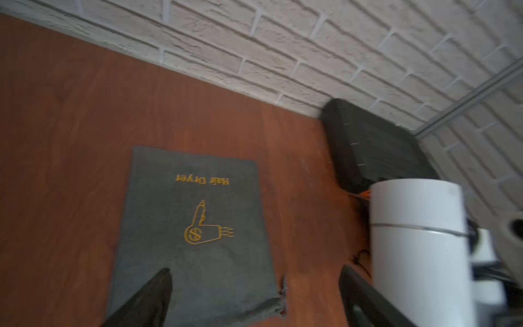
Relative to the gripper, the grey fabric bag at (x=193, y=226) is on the left.
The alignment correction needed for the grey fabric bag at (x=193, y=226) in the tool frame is 9.5 centimeters to the left and 10.7 centimeters down.
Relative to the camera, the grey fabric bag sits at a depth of 27.4 centimeters.
